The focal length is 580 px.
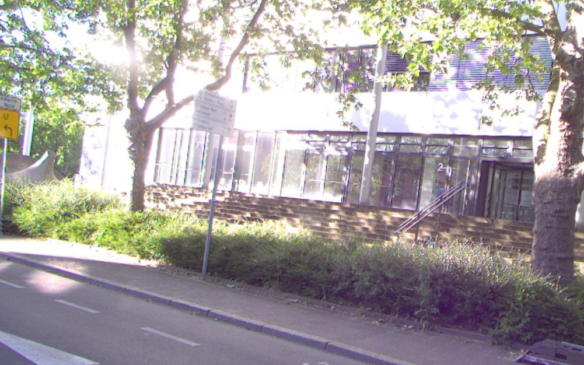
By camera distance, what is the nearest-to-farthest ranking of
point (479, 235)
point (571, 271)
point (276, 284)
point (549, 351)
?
point (549, 351) → point (571, 271) → point (276, 284) → point (479, 235)

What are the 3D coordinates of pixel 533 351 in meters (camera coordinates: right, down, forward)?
(3.08, 2.08, 6.88)

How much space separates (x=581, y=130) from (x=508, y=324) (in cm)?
303

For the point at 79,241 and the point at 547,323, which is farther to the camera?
the point at 79,241

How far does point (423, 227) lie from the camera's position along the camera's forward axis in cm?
1735

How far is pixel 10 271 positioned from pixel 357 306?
6212 mm

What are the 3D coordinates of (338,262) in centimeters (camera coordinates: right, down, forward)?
(80, 131, 978)

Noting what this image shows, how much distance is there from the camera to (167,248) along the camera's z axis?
12.8m

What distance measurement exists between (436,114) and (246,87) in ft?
36.6

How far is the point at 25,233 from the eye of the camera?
642 inches

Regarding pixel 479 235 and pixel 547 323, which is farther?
pixel 479 235

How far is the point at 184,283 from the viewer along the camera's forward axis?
36.7 ft

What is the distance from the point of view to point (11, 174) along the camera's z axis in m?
20.2

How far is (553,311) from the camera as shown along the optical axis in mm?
7470

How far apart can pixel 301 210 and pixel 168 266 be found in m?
8.75

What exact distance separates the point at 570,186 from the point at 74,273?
8.75m

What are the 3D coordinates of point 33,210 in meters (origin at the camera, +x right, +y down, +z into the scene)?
(-6.53, 0.75, 15.90)

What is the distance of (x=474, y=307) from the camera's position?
815 centimetres

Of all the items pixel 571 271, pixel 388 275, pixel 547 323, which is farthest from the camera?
pixel 388 275

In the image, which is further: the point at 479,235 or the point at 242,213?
the point at 242,213

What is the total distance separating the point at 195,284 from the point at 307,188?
18.3 m

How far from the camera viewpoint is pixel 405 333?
828 centimetres

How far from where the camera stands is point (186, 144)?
1352 inches
